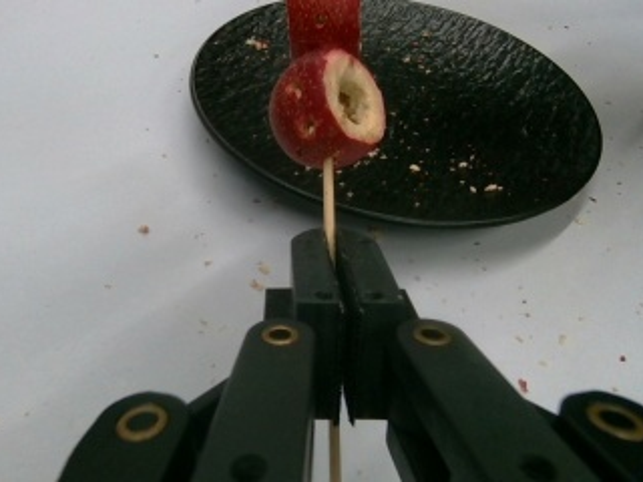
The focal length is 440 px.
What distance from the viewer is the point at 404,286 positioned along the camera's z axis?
6.89 inches

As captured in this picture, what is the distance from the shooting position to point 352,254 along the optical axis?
9.3 centimetres

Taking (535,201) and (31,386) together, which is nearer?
(31,386)

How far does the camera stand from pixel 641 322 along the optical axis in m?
0.18

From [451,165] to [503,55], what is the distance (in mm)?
111

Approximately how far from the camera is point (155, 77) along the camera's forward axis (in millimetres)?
247

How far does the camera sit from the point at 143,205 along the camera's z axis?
184 millimetres

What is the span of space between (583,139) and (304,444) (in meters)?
0.23

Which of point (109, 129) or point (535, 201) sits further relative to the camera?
point (109, 129)

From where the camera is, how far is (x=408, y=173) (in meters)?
0.20

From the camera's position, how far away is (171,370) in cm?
14.1

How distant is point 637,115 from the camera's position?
281 mm

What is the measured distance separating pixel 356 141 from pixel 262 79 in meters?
0.17

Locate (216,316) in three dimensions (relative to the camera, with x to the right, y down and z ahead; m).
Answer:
(-0.038, 0.027, 0.156)

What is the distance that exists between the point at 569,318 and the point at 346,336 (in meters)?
0.13

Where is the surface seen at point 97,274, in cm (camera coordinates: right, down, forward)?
(-8.6, 1.3, 16.0)

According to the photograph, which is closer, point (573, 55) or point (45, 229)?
point (45, 229)
